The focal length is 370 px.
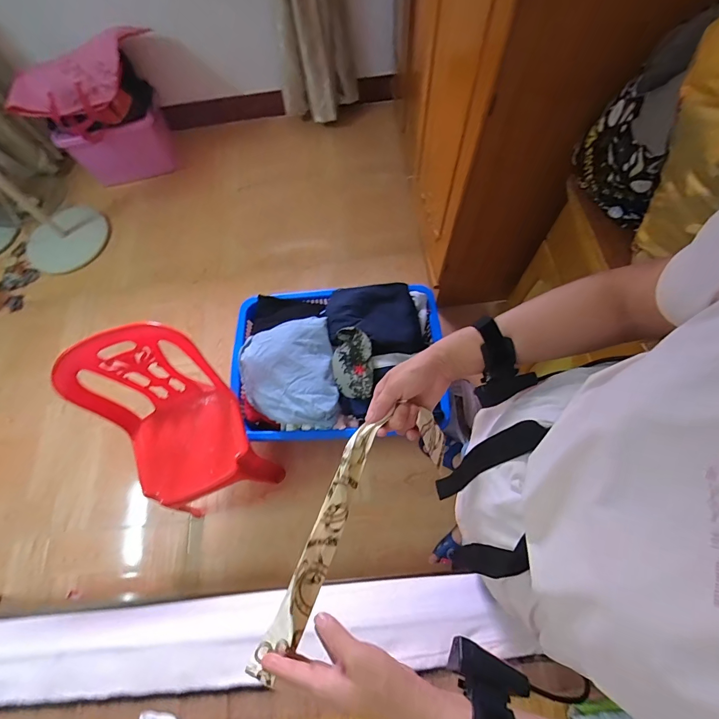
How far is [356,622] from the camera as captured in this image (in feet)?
2.29

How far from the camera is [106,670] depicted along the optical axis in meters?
0.68

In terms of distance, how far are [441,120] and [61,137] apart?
1.56 metres

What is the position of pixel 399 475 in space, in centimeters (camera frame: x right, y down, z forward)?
(13.3, 39.4, 124.6)

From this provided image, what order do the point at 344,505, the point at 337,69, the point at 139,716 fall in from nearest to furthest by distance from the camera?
the point at 344,505, the point at 139,716, the point at 337,69

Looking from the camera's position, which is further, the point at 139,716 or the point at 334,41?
the point at 334,41

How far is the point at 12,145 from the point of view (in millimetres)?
1692

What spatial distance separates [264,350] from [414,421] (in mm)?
763

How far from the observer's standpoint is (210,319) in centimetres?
154.9

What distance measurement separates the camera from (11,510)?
51.23 inches

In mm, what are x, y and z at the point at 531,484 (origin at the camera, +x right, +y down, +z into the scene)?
(140, 102, 302)

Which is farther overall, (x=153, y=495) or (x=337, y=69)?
(x=337, y=69)

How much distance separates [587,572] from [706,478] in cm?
8.9

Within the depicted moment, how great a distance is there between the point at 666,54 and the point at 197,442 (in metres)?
1.35

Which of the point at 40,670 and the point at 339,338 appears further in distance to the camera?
the point at 339,338

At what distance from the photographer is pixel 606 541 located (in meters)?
0.23

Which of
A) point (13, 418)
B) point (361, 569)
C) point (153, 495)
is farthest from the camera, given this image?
point (13, 418)

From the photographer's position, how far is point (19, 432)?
1416mm

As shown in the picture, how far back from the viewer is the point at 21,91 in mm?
1382

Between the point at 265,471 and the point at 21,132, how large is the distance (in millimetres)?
1932

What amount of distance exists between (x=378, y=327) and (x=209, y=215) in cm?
105.6

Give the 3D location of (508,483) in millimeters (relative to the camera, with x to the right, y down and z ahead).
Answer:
(152, 127, 380)

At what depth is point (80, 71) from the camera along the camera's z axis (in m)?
1.36
